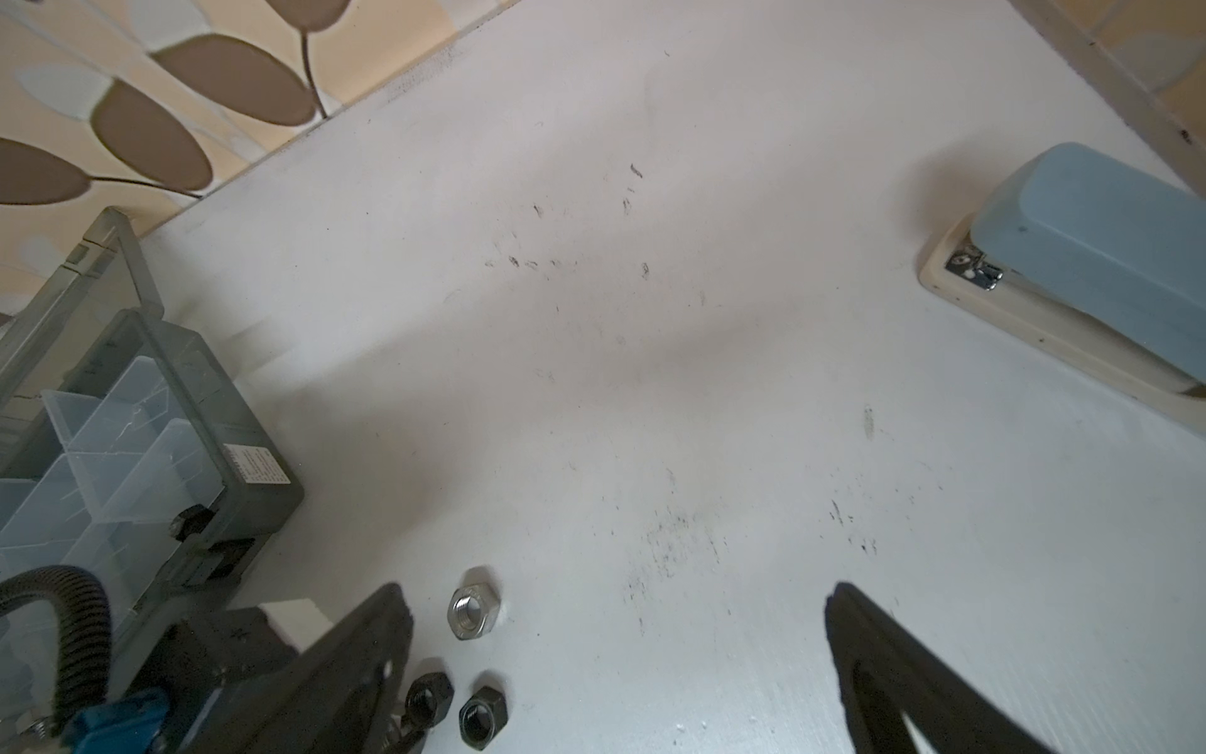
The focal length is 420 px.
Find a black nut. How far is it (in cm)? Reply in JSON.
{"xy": [429, 695], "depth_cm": 22.6}
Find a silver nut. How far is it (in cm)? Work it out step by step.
Location: (475, 603)
Edges: (447, 611), (498, 611)
Size in pixels = 498 - 447 = 51 px
Physical size ≈ 2.8 cm
Depth = focal length × physical size / size in pixels = 420 × 2.8 / 51 = 23.1 cm
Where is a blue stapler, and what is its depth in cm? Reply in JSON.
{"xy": [1074, 260], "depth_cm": 15.0}
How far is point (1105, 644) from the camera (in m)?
0.17
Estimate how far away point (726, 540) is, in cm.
21.0
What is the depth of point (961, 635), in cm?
17.7
